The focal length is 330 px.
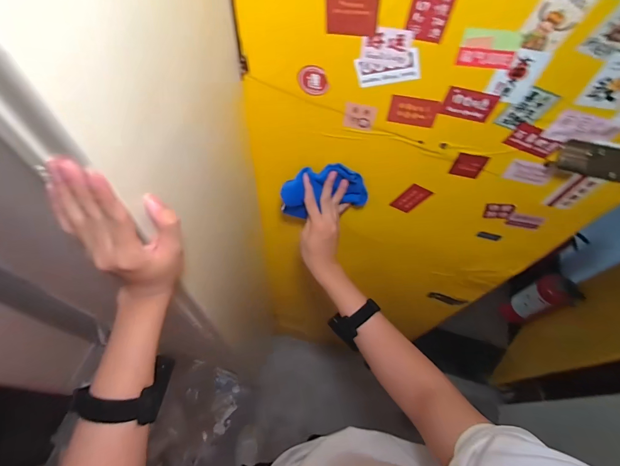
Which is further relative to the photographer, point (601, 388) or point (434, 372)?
point (601, 388)

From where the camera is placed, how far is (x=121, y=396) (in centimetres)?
31.7

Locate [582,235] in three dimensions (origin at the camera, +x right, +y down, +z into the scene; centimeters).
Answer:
(124.8, 1.2, 150.6)

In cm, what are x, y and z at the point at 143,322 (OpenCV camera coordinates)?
(-17.1, 9.2, 33.8)

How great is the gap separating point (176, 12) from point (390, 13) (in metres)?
0.207

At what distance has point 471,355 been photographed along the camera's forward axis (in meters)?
1.620

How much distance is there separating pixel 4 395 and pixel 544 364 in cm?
221.7

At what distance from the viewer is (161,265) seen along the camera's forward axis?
30.8 cm

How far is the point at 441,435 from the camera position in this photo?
393 mm

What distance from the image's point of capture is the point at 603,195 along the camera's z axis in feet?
1.423

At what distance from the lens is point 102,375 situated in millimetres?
323

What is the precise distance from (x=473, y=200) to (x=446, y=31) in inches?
14.31

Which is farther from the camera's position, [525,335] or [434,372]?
[525,335]

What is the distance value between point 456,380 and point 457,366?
0.250ft

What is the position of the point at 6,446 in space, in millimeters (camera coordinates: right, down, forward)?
(-1052, 739, 1139)

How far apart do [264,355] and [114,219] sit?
1.352m

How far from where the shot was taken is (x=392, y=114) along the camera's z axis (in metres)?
0.410

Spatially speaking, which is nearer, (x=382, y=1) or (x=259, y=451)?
(x=382, y=1)

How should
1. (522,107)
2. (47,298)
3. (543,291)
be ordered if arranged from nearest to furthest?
(522,107)
(47,298)
(543,291)

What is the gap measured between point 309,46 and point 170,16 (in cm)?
14.3

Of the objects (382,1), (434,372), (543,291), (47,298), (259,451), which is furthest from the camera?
(543,291)

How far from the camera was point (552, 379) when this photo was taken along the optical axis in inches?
59.52

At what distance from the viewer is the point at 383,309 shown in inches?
44.21
